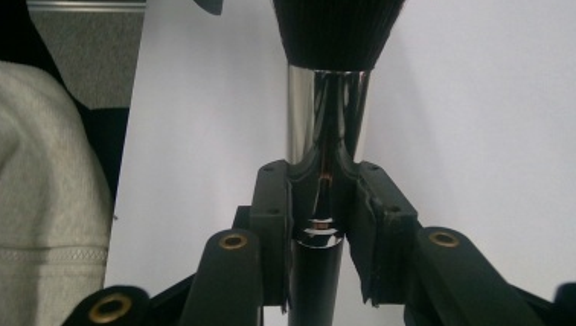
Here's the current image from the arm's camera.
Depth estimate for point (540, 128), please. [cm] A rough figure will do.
Roughly 27 cm from the viewpoint.

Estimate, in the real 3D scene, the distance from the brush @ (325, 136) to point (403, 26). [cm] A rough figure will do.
roughly 28 cm

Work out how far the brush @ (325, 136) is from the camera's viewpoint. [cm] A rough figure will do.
About 8 cm.

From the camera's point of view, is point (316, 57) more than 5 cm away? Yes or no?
yes

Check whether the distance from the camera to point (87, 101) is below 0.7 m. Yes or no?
no

